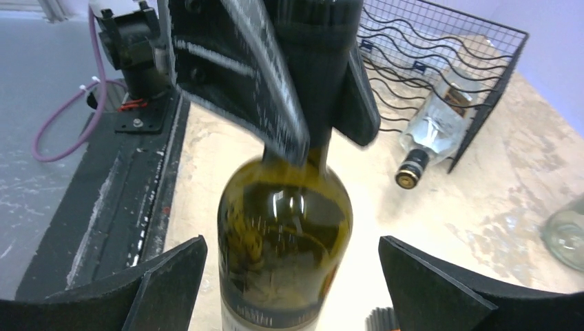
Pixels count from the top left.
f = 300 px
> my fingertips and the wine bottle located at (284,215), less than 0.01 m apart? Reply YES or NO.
NO.
